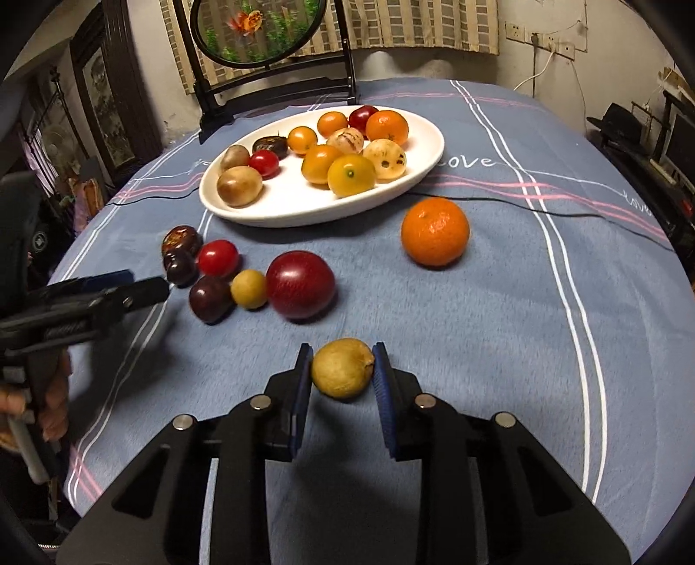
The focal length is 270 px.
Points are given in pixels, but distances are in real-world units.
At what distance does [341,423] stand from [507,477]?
0.085m

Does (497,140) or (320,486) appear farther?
(497,140)

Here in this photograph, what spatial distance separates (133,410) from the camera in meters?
0.125

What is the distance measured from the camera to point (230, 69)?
2.814 feet

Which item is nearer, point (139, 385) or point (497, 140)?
point (139, 385)

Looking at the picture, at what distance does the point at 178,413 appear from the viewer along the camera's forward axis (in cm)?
12.4

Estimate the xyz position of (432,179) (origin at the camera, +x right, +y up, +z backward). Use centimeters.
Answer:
(8.0, 9.5, -22.0)

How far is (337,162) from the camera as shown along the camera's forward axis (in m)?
0.186

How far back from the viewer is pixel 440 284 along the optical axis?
0.156 meters

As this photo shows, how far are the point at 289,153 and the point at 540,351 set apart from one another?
1.056 feet

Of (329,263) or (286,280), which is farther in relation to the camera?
(329,263)

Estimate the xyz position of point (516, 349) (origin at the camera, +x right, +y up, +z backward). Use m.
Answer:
(0.094, -0.035, -0.120)

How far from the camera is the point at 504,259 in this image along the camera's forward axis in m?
0.158

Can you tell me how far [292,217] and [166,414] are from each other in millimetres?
154

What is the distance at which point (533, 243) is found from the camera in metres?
0.160

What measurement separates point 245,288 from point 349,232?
0.282ft

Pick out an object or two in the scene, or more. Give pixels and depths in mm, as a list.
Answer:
- cherry tomato (218,257): 177 mm
- blue striped tablecloth (500,304): 139 mm
- white oval plate (417,174): 177 mm
- mandarin (435,231): 146 mm
- small yellow fruit (249,289): 155 mm
- dark red plum (301,285): 137 mm

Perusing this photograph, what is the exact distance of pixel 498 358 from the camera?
0.120 meters
